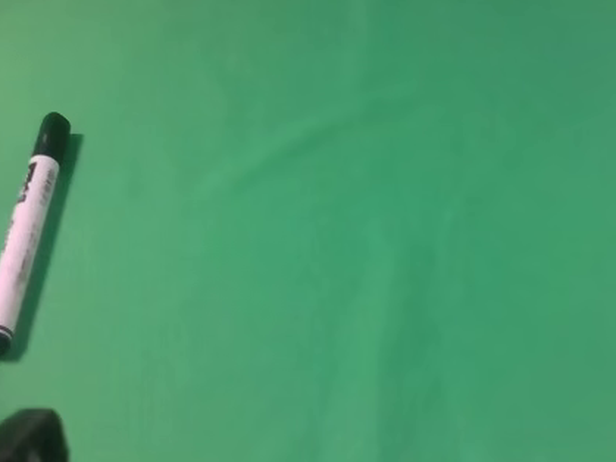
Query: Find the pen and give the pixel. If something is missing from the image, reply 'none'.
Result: <22, 234>
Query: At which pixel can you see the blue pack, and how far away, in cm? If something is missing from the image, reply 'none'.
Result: none
